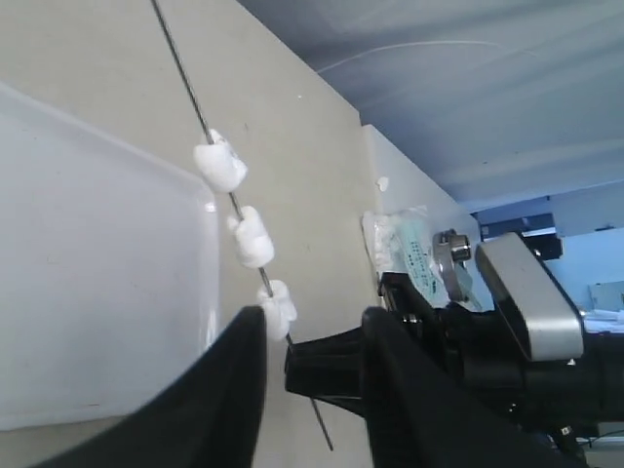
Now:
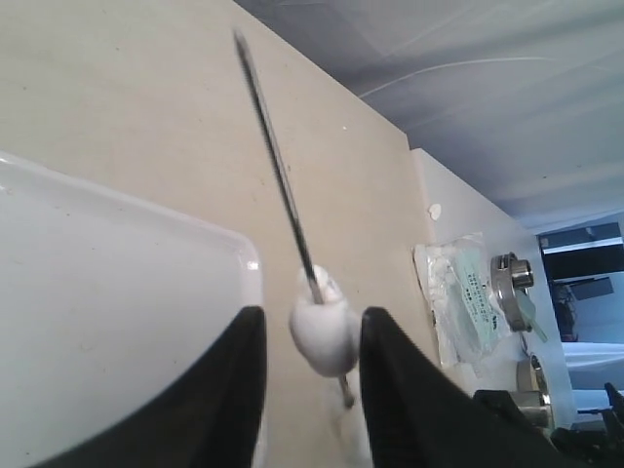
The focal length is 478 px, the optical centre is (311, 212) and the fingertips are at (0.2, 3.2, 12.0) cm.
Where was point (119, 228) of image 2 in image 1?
[83, 156]
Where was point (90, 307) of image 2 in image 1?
[55, 225]
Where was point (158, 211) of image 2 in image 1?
[121, 145]
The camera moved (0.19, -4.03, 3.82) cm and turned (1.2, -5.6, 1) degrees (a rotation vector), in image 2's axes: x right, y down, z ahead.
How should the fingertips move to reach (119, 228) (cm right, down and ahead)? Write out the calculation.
Same point in image 1: (83, 156)
Lens distortion: small
Corrected for the turn = (83, 156) rotated by (-1.2, 5.6, -1) degrees = (138, 172)
Parallax in y = 172 - 228 = -56 px
Pixels from centre = 172 - 212 = -40 px
Depth = (focal length * move down - pixels from centre * move ahead) / parallax = (478 * (-4.03) - (-40) * 3.82) / (-56) = (-1926.34 - (-152.8)) / (-56) = -1773.54 / (-56) = 31.7 cm
Right of the camera ~ -12.6 cm
Down from the camera ~ 1.0 cm
From the fingertips = (right, down, depth) - fingertips = (-12.6, 1.0, 31.7) - (0.2, 3.2, 12.0) = (-12.8, -2.2, 19.7) cm
Between the fingers? no
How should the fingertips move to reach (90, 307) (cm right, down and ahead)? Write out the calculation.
Same point in image 1: (55, 225)
Lens distortion: small
Corrected for the turn = (55, 225) rotated by (-1.2, 5.6, -1) degrees = (112, 238)
Parallax in y = 238 - 307 = -69 px
Pixels from centre = 238 - 212 = 26 px
Depth = (focal length * move down - pixels from centre * move ahead) / parallax = (478 * (-4.03) - 26 * 3.82) / (-69) = (-1926.34 - 99.32) / (-69) = -2025.66 / (-69) = 29.4 cm
Right of the camera ~ -13.4 cm
Down from the camera ~ 5.8 cm
From the fingertips = (right, down, depth) - fingertips = (-13.4, 5.8, 29.4) - (0.2, 3.2, 12.0) = (-13.6, 2.6, 17.4) cm
Between the fingers? no
